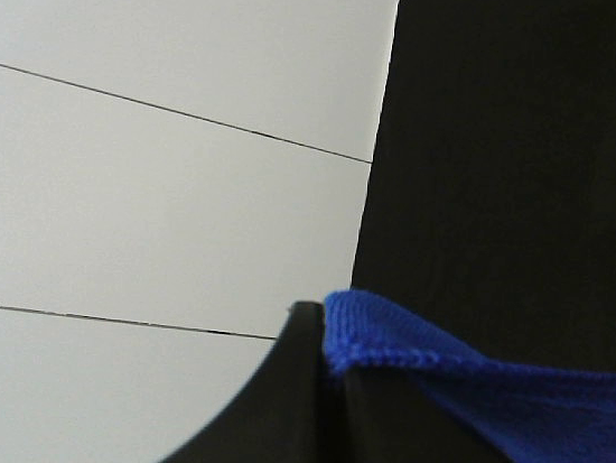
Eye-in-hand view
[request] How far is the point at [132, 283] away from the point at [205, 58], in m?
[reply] 0.454 m.
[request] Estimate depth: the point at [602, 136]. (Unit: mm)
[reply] 639 mm.
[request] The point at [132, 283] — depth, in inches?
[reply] 41.1 in.
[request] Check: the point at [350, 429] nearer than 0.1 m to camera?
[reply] Yes.
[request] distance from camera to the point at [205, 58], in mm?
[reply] 1085 mm.
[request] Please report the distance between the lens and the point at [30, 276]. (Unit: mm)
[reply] 992 mm.
